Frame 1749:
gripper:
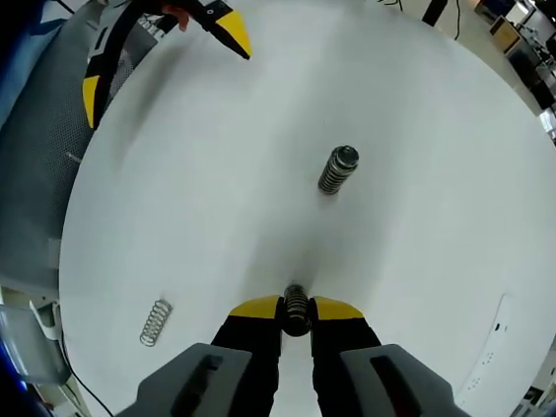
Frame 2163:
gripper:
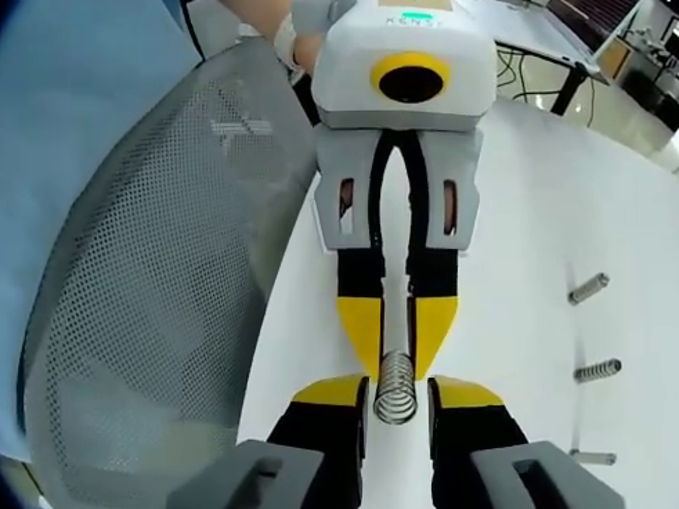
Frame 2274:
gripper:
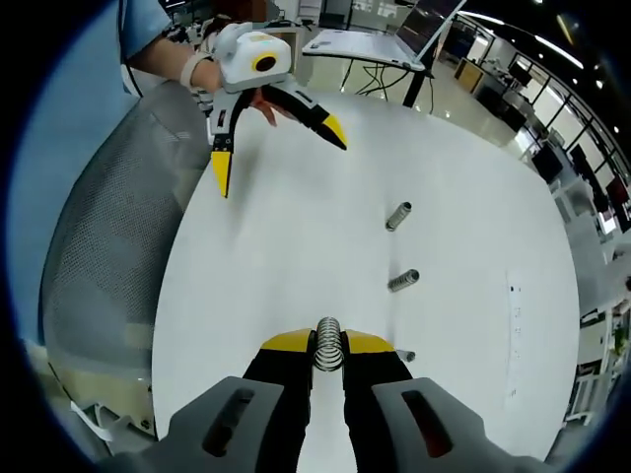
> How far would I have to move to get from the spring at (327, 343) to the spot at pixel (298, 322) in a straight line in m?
0.132
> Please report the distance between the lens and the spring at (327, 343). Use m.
0.103
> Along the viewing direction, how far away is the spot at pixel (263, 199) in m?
0.285
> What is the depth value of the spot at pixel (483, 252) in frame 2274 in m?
0.293
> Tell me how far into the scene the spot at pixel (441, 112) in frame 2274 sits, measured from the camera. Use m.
1.957
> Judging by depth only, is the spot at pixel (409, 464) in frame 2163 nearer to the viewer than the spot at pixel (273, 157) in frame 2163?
Yes.
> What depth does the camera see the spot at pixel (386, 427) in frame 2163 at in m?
0.203
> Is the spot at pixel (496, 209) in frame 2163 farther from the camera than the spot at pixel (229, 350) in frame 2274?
Yes.
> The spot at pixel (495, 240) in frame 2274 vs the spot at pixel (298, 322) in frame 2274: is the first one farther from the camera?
Yes.
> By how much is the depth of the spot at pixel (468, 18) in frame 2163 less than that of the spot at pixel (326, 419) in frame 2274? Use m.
0.113
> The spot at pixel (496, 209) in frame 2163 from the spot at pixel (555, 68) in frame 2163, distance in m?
3.440
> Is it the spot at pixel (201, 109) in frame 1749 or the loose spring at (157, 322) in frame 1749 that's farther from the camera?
spot at pixel (201, 109) in frame 1749
